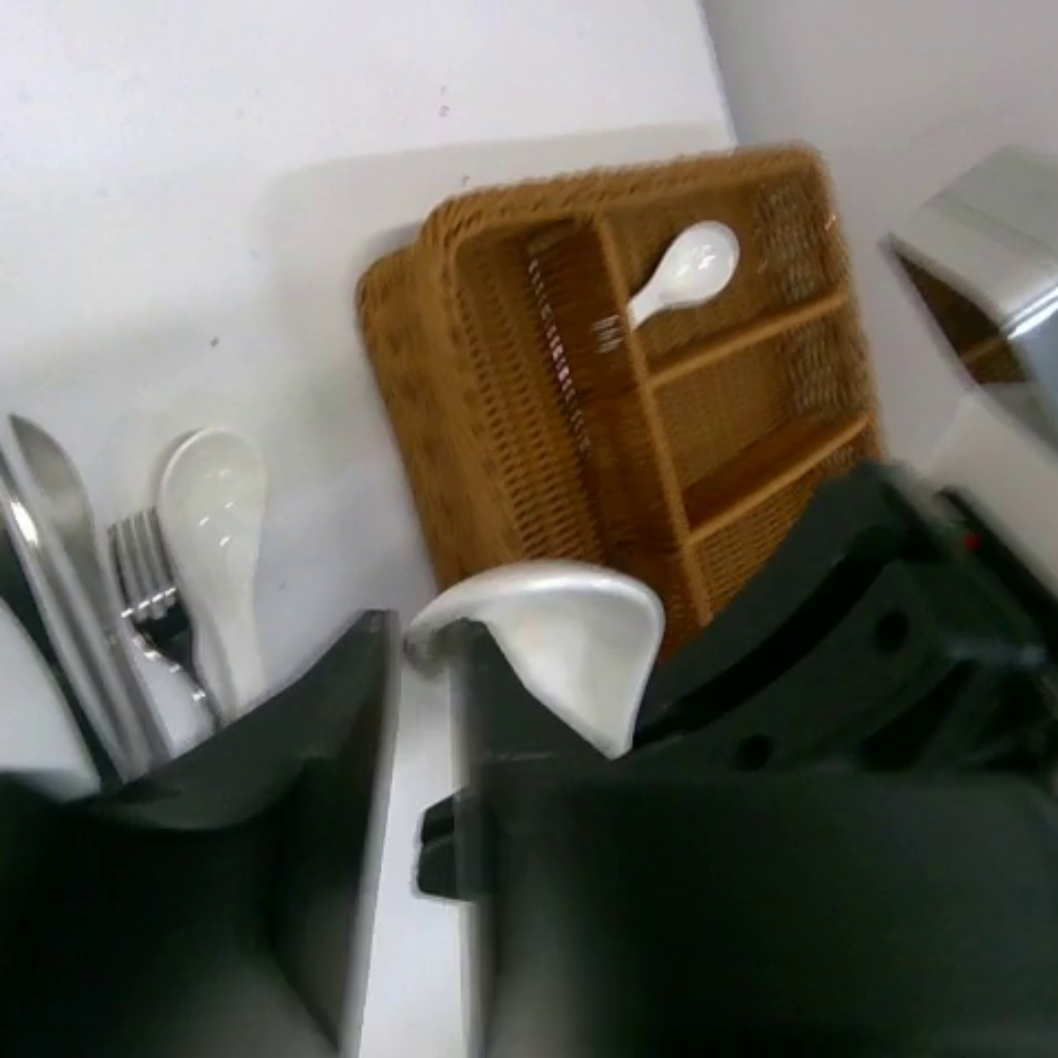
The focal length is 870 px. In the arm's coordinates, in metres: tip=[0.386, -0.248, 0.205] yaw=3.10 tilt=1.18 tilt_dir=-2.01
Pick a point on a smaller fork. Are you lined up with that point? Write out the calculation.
Smaller fork: at (155, 611)
Going straight down, the gripper lands at: (45, 643)
Error right in the image ≈ 0.038 m
Error up in the image ≈ 0.013 m
Image right, in the arm's axes = (cos(yaw), sin(yaw)) = (cos(3.10), sin(3.10)) = (-0.999, 0.042)
Image up, in the arm's axes = (-sin(yaw), cos(yaw)) = (-0.042, -0.999)
Move = error right × image right + error up × image up = 0.038 × (-0.999, 0.042) + 0.013 × (-0.042, -0.999) = (-0.039, -0.011) m
Goal = tip + move = (0.386, -0.248) + (-0.039, -0.011) = (0.347, -0.259) m
Distance to move = √((-0.039)² + (-0.011)²) = 0.041 m
Lined up (within 0.02 m)? 0.041 ≥ 0.02, so no
